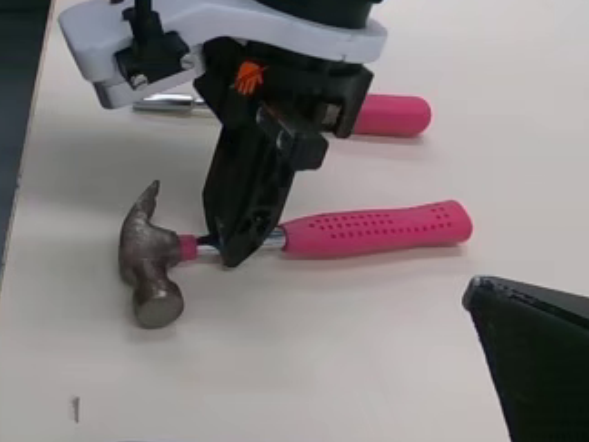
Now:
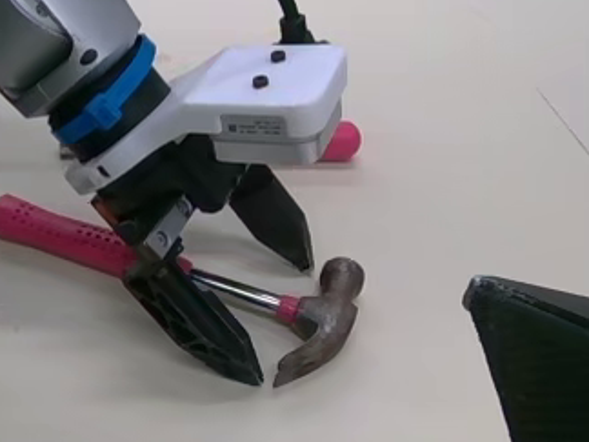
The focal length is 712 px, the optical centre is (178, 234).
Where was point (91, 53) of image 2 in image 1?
moved
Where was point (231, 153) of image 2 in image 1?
moved
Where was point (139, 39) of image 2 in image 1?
moved
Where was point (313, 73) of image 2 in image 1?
moved
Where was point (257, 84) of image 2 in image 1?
moved
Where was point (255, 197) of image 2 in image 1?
moved
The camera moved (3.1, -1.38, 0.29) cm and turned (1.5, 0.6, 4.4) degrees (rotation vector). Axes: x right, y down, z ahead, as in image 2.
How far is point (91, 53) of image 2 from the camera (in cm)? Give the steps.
In image 1: it moved, so can't triangulate
Estimated depth ≈ 26.7 cm
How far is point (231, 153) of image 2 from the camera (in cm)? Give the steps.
In image 1: it moved, so can't triangulate
Estimated depth ≈ 26.1 cm
